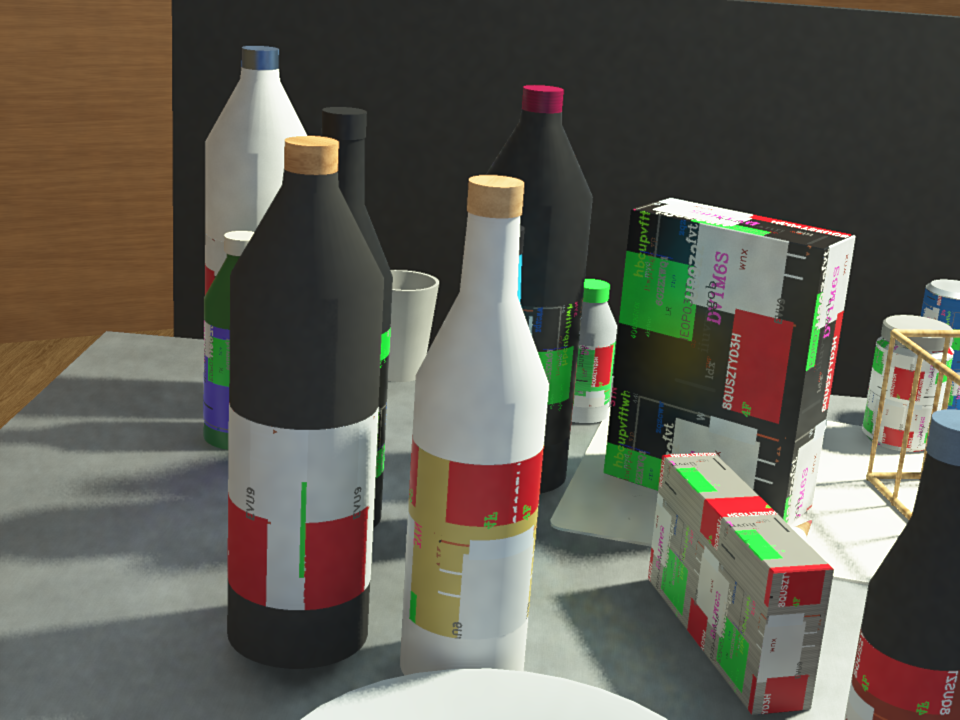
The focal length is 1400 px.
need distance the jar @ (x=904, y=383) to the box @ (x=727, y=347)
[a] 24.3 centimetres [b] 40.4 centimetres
a
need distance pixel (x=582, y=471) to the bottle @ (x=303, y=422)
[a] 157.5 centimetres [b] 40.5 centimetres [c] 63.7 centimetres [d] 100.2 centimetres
b
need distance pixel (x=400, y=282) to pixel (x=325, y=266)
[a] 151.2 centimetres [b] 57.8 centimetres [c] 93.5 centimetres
b
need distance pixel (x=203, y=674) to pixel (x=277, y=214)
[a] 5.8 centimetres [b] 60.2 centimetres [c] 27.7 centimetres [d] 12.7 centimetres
c
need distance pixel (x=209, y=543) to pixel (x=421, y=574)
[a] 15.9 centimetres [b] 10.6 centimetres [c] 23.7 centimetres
c
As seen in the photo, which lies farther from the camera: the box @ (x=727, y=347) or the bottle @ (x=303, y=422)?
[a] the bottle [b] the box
b
